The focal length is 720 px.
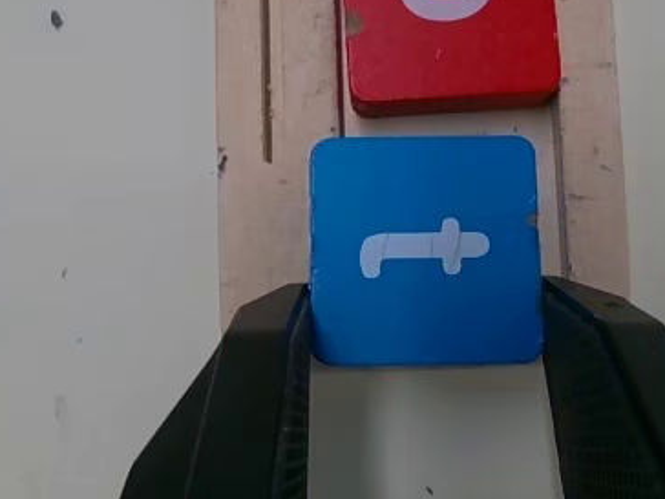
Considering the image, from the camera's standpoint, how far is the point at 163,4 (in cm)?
11.4

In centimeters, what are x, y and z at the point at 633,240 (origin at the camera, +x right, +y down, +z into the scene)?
(4.6, -0.1, 10.9)

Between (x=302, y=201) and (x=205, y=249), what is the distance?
1.7cm

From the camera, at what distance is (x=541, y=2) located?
4.08 inches

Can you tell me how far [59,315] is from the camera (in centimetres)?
11.6

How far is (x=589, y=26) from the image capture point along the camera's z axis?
0.11 m

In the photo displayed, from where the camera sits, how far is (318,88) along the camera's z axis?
0.11 metres

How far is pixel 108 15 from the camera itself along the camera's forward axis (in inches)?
4.57

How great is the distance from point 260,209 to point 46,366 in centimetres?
4.3

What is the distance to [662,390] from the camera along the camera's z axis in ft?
0.22

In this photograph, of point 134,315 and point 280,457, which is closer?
point 280,457

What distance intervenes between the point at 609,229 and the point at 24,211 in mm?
93

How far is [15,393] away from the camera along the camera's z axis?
11.6 centimetres

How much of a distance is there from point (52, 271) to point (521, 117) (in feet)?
0.26

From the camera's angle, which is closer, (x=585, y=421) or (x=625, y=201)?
(x=585, y=421)

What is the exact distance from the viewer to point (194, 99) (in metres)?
0.11

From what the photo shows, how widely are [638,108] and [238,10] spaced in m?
0.07

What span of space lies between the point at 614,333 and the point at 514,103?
4.5 cm

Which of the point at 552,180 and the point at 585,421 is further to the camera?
the point at 552,180

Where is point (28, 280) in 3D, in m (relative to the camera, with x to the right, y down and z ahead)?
(-0.049, 0.005, 0.117)

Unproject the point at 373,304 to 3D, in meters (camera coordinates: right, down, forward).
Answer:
(0.005, 0.007, 0.092)
